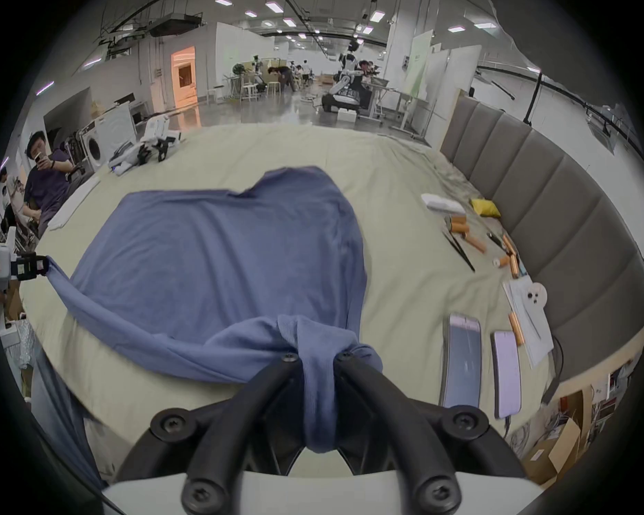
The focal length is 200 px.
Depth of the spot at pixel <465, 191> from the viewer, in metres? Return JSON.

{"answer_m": 0.546}

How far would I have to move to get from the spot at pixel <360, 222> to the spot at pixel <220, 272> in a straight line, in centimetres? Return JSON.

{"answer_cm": 27.1}

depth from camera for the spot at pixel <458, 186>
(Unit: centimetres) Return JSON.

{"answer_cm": 56.1}

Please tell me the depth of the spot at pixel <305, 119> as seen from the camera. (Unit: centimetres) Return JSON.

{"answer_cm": 262.2}

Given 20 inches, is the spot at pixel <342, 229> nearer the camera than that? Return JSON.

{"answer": true}

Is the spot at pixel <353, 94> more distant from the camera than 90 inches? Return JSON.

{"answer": true}

